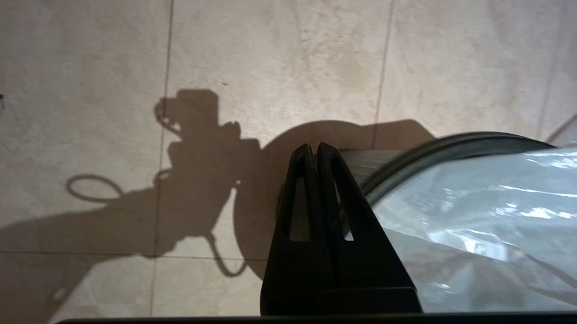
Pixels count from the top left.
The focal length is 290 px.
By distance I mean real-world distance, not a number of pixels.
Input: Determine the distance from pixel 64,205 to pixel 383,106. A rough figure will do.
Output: Estimated: 0.47 meters.
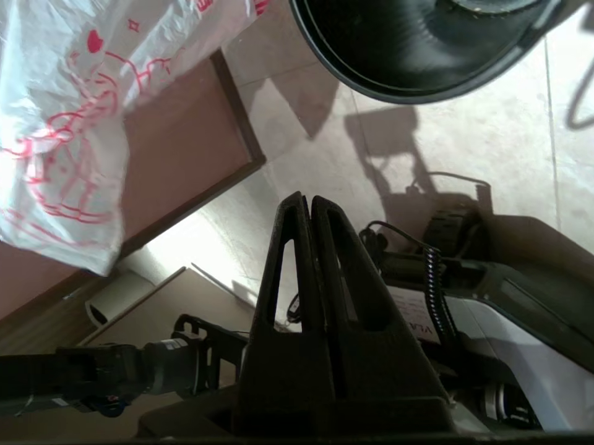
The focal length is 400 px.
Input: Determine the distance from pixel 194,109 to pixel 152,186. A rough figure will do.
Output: Estimated: 0.19 meters.
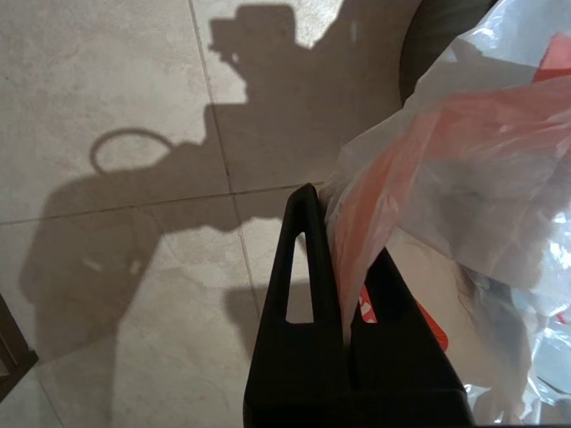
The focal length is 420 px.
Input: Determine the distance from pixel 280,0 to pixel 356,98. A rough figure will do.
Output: Estimated: 0.10 meters.
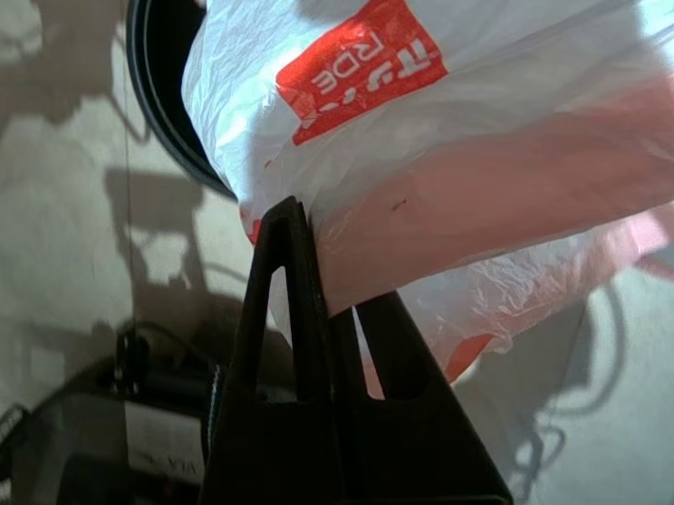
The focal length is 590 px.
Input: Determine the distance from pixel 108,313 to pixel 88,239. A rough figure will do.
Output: Estimated: 0.12 meters.
